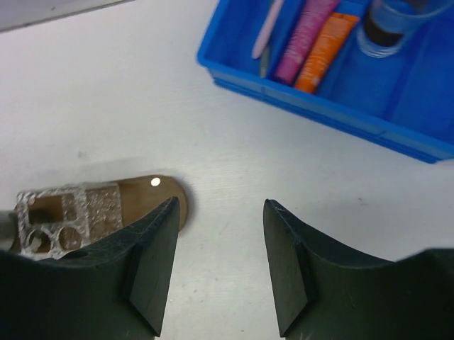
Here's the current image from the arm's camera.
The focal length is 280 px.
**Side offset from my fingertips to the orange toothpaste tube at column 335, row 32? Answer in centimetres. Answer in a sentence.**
I need to move sideways to line up with the orange toothpaste tube at column 335, row 32, and the move is 15.8 cm to the right.

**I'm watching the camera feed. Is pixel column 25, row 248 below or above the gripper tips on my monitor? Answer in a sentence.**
Pixel column 25, row 248 appears below the gripper tips in the frame.

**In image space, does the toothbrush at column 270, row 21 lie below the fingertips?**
No.

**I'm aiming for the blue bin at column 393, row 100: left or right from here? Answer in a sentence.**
Aligning the TCP with the blue bin at column 393, row 100 requires a shift to the right.

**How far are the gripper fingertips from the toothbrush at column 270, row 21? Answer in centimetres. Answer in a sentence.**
Measured at the fingertips, my distance to the toothbrush at column 270, row 21 is 33.7 cm.

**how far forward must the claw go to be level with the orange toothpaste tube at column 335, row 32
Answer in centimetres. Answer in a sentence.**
Depth-wise, along the approach, the orange toothpaste tube at column 335, row 32 lies in front of the fingers by 31.8 cm.

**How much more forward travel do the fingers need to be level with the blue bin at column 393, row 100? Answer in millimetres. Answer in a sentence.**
The gripper's remaining advance to be level with the blue bin at column 393, row 100 is 238 mm.

